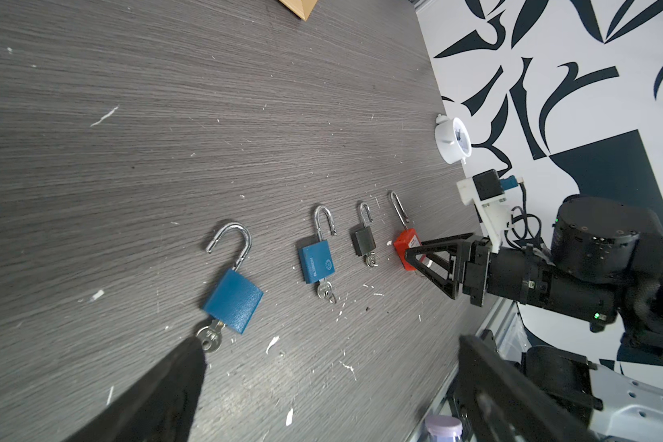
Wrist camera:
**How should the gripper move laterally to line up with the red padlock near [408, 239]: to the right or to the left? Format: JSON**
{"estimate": "right"}

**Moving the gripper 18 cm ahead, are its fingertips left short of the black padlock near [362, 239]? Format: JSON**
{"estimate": true}

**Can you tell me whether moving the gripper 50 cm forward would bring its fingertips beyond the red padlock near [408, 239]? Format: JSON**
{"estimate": true}

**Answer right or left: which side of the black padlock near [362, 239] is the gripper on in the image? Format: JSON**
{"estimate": "left"}

